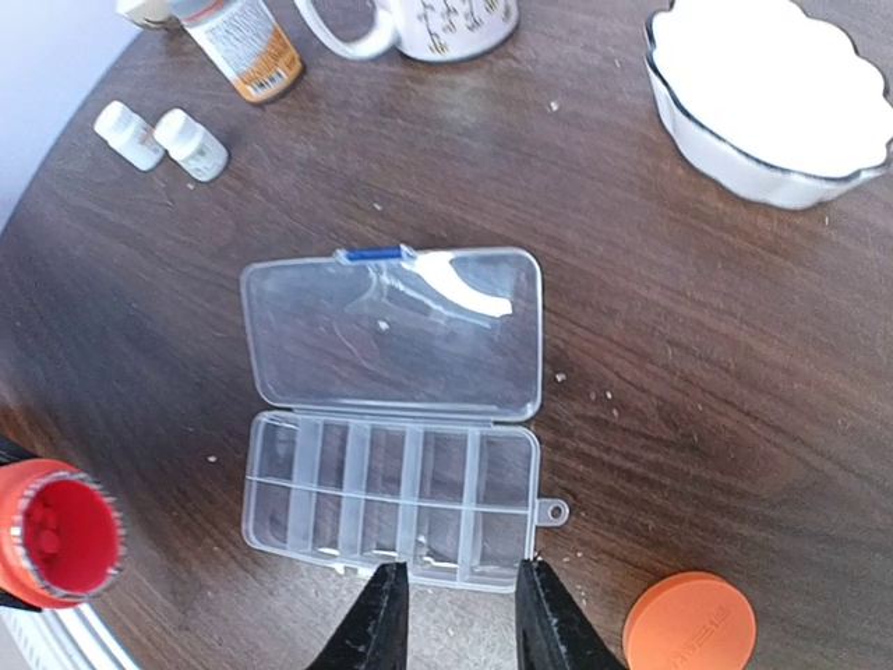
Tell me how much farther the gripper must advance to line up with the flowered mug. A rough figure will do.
23cm.
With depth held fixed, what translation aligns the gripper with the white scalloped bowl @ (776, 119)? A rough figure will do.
Right by 14cm, up by 11cm.
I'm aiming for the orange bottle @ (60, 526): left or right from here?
Left.
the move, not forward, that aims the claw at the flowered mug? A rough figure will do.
Left by 1cm, up by 15cm.
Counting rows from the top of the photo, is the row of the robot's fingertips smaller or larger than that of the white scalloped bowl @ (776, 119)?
Larger.
